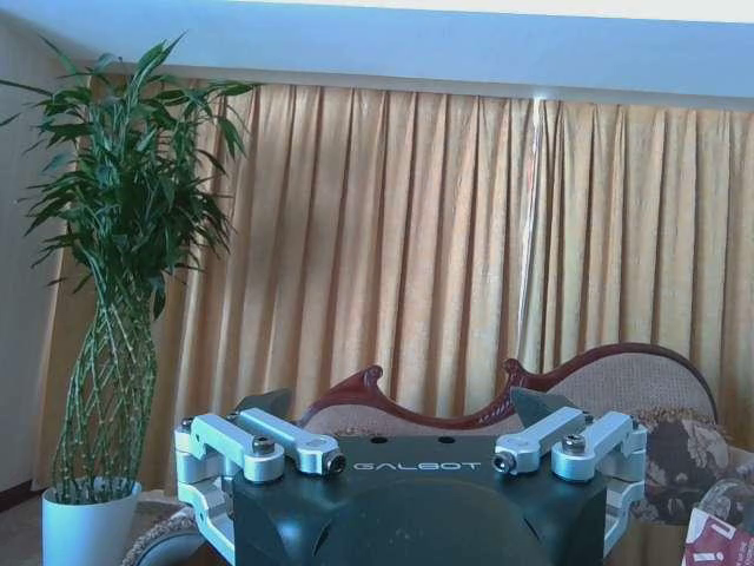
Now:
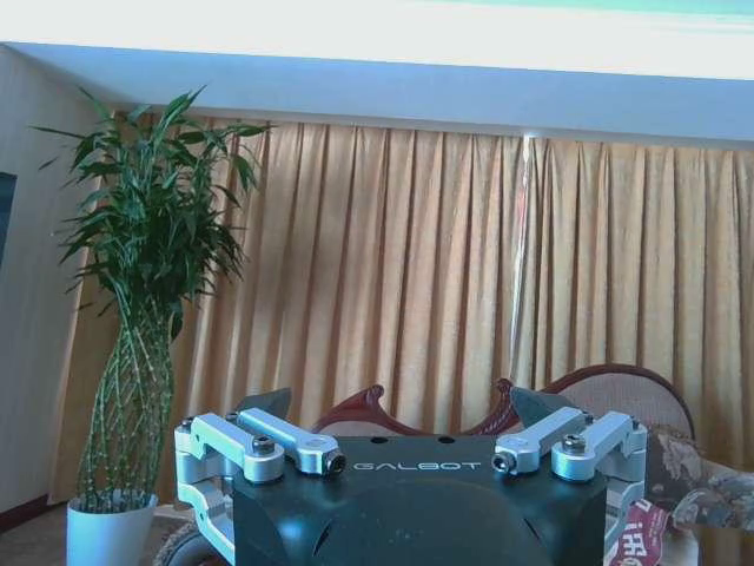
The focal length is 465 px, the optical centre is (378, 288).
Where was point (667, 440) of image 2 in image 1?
[691, 425]
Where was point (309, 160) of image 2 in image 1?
[302, 125]
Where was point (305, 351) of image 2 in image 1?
[300, 330]
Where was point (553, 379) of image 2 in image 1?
[562, 360]
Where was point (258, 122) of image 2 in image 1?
[246, 81]
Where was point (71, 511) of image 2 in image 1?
[46, 502]
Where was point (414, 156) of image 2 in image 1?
[415, 120]
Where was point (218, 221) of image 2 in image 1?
[202, 189]
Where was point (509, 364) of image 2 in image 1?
[516, 343]
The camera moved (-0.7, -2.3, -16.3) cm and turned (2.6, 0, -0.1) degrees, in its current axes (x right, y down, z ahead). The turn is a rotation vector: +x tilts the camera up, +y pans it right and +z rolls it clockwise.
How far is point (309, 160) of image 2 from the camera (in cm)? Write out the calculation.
In image 1: (302, 125)
Lens distortion: small
Corrected for the turn = (302, 125) rotated by (-2.6, 0, 0.1) degrees = (303, 148)
Disparity in y = 148 − 160 = -12 px
Pixels from centre = 148 − 288 = -140 px
Depth = (focal length × move down − pixels from centre × move ahead) ÷ disparity = (465 × (-2.3) − (-140) × (-16.3)) ÷ (-12) = (-1069.5 − 2282) ÷ (-12) = -3351.5 ÷ (-12) = 279.3 cm
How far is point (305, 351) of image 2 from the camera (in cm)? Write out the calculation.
In image 1: (300, 330)
Lens distortion: small
Corrected for the turn = (300, 330) rotated by (-2.6, 0, 0.1) degrees = (300, 351)
Disparity in x = 300 − 305 = -5 px, too small to triangulate
Depth ≈ 262.9 cm
